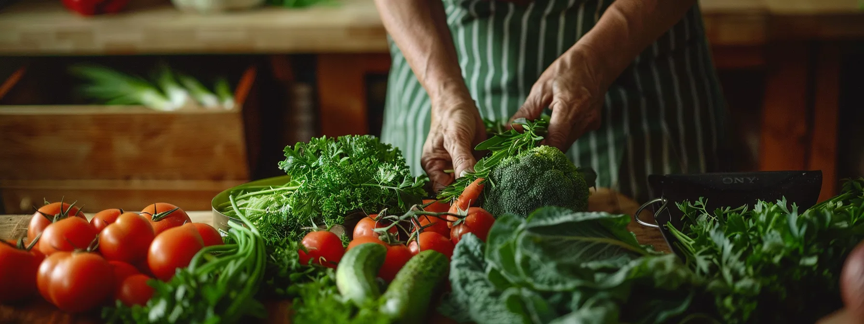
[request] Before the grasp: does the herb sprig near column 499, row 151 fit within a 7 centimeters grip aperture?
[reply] Yes.
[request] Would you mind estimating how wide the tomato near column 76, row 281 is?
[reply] Edge to edge, the tomato near column 76, row 281 spans 6.6 centimeters.
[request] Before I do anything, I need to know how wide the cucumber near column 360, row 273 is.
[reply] The real width of the cucumber near column 360, row 273 is roughly 3.4 centimeters.
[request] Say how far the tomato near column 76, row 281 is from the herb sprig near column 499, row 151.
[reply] From the tomato near column 76, row 281 to the herb sprig near column 499, row 151 it is 44.5 centimeters.
